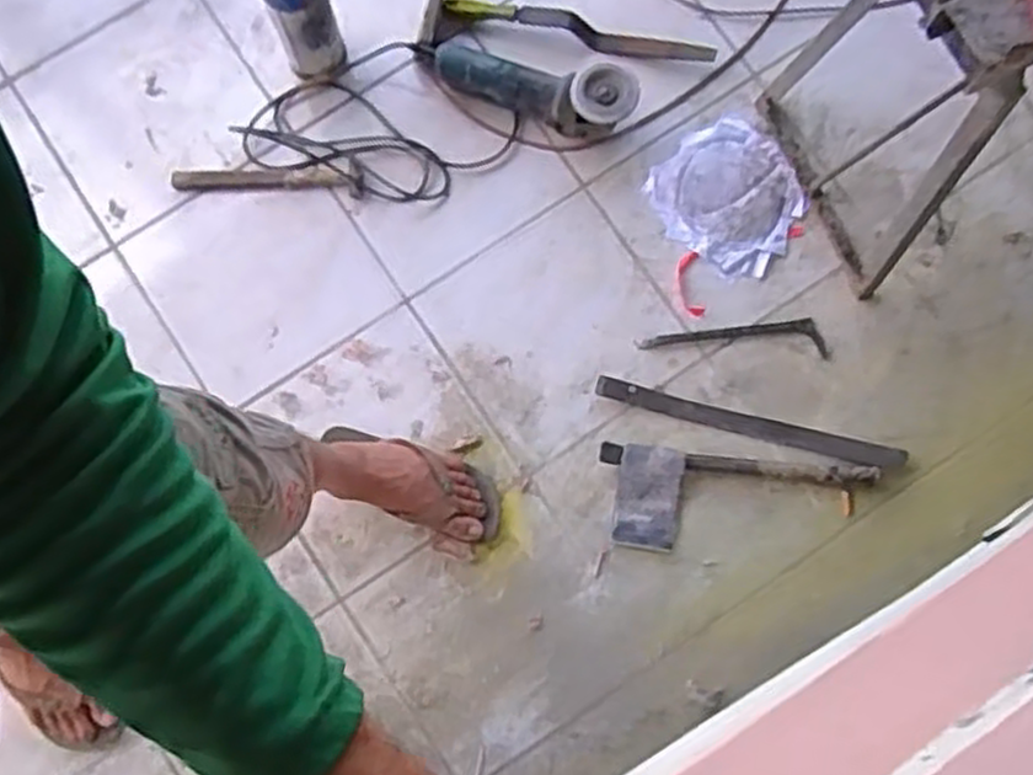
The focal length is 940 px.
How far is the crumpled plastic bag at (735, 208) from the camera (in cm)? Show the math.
Opposite edges: (680, 143), (782, 257)
Actual span ≈ 21.8 cm
Span in the image = √((782 - 680)² + (257 - 143)²) = 153 px
Distance = focal length × actual span / span in the image = 940 × 21.8 / 153 = 133.9 cm
